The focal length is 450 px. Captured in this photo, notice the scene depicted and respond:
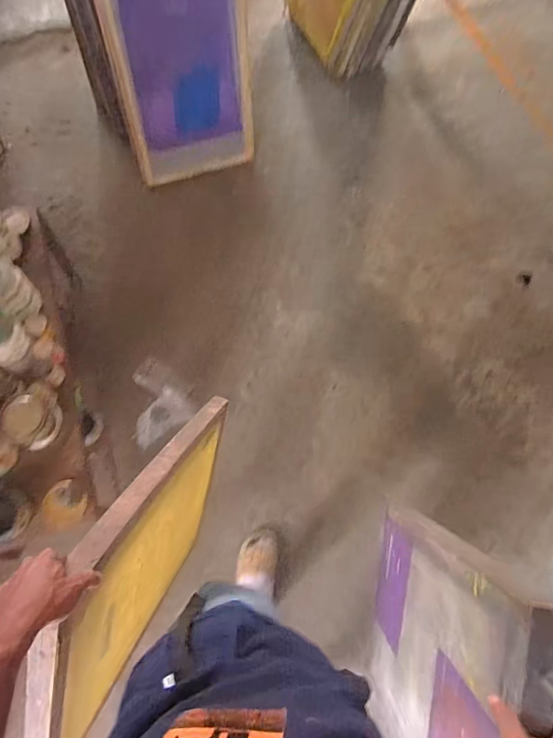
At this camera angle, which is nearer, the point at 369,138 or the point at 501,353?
the point at 501,353

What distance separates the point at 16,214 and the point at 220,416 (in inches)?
34.38

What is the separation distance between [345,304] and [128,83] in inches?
41.68

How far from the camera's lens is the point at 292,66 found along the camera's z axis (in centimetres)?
215.2

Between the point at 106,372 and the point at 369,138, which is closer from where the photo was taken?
the point at 106,372

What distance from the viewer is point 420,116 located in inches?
74.71

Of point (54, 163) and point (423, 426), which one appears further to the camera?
point (54, 163)

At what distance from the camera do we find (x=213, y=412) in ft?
3.27

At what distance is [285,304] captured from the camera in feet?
5.29

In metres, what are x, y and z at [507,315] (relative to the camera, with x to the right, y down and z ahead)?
(0.814, -0.186, 1.696)

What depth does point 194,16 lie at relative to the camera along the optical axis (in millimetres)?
1502

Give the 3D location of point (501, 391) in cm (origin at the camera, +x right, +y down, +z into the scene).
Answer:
(76.7, 8.3, 162.7)

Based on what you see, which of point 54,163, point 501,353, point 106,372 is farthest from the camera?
point 54,163

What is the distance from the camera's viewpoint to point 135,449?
1.39 meters

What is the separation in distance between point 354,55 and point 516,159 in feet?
2.66

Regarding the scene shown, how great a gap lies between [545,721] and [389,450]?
92.3cm

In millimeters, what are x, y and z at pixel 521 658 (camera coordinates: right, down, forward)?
(292, 349, 554)

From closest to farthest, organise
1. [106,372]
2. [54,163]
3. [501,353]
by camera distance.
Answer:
[106,372] → [501,353] → [54,163]

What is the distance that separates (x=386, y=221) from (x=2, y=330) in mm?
1384

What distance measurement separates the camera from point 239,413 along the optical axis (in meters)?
1.49

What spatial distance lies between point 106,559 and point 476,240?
163.4cm

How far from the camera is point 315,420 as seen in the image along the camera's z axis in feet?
4.92

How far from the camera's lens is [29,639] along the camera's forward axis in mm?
412
